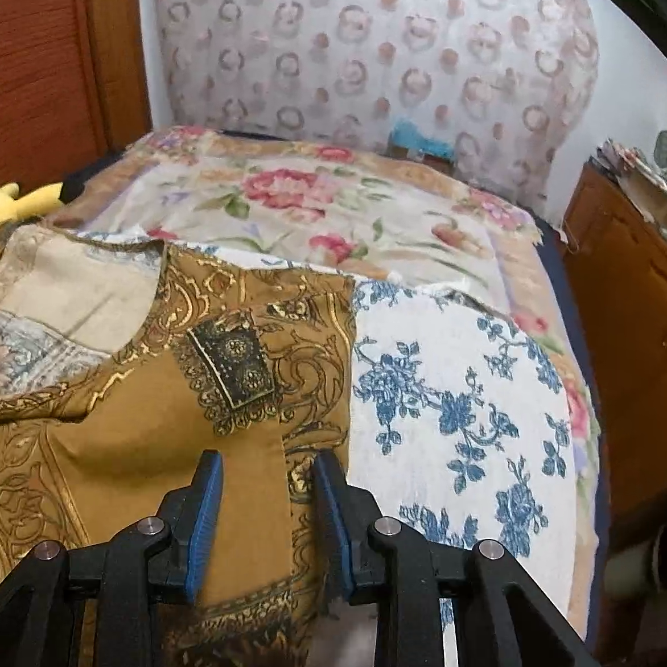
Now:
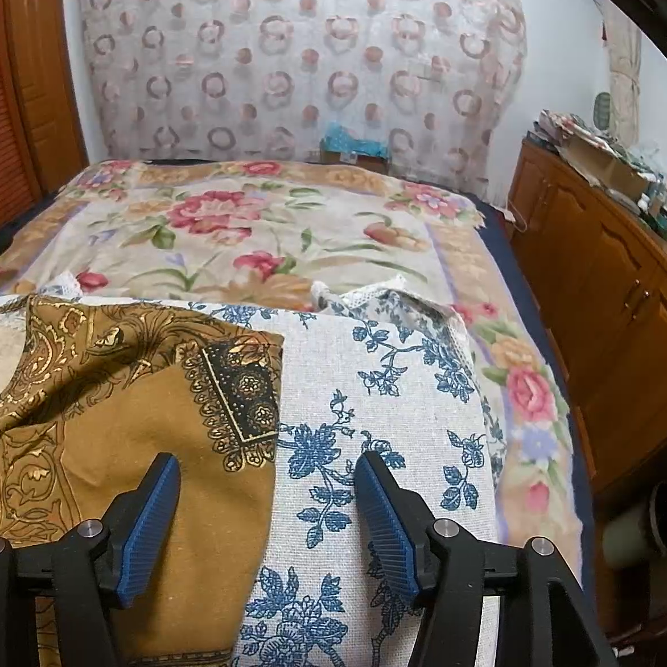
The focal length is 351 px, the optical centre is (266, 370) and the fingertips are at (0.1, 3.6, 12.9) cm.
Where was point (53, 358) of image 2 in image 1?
[194, 313]
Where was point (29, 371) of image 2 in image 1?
[166, 320]
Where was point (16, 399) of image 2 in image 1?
[154, 351]
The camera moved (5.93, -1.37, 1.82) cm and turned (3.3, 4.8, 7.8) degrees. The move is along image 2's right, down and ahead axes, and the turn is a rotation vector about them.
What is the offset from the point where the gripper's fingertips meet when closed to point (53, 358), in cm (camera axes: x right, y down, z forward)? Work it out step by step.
In image 1: (194, 313)
Lens distortion: too large to triangulate
Depth ~ 14.9 cm
Right of the camera ~ -10.4 cm
Down from the camera ~ -0.6 cm
From the fingertips = (right, down, depth) - fingertips = (-10.4, -0.6, 14.9) - (0.1, 3.6, 12.9) = (-10.5, -4.2, 2.0) cm
Is that point where the fingertips would close? no
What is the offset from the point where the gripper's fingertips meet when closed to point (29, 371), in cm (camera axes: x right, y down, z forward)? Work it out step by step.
In image 1: (166, 320)
Lens distortion: too large to triangulate
Depth ~ 14.7 cm
Right of the camera ~ -11.9 cm
Down from the camera ~ 0.0 cm
From the fingertips = (right, down, depth) - fingertips = (-11.9, 0.0, 14.7) - (0.1, 3.6, 12.9) = (-12.0, -3.6, 1.8) cm
Is that point where the fingertips would close? no
